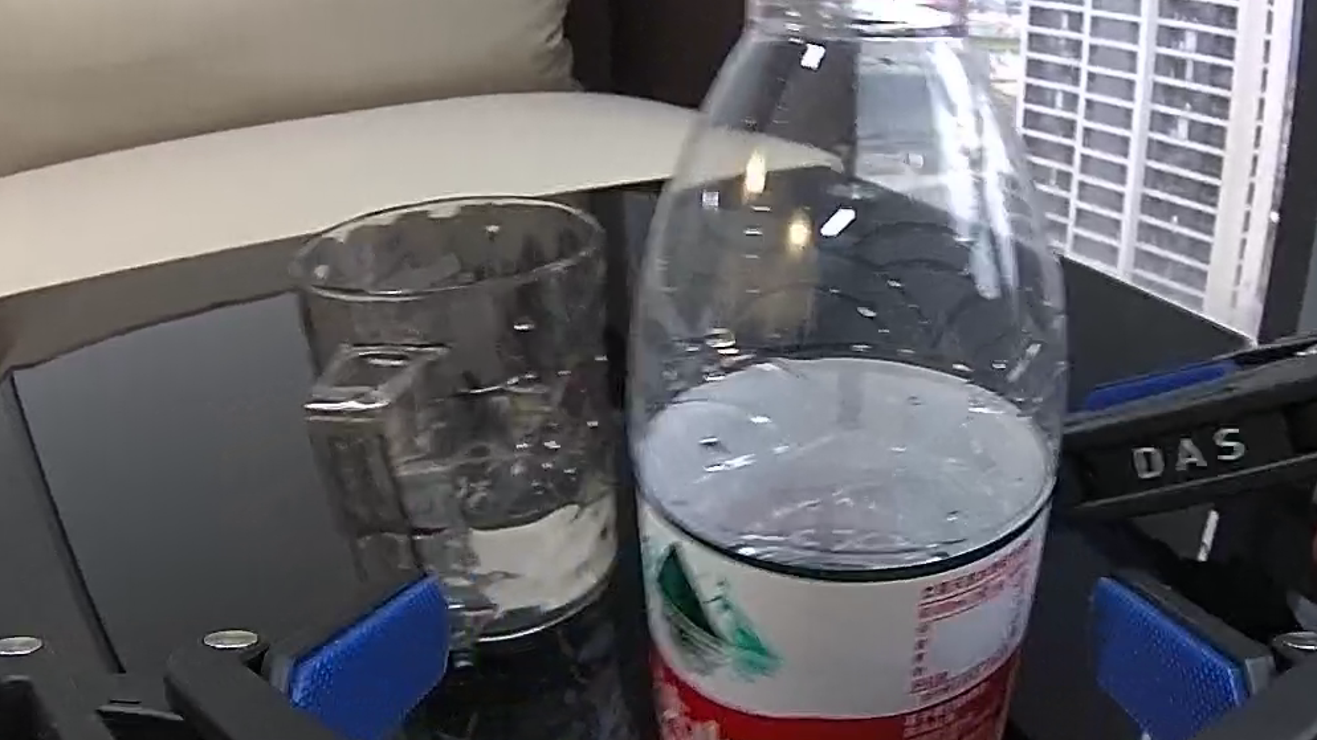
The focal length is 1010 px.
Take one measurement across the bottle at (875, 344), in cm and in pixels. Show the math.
True size ~ 6.4 cm
Edge pixels: (633, 344), (1064, 344)
Size in the image = 1064 - 633 = 431 px
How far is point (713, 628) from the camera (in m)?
0.15
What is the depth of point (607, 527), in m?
0.29
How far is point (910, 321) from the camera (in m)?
0.13
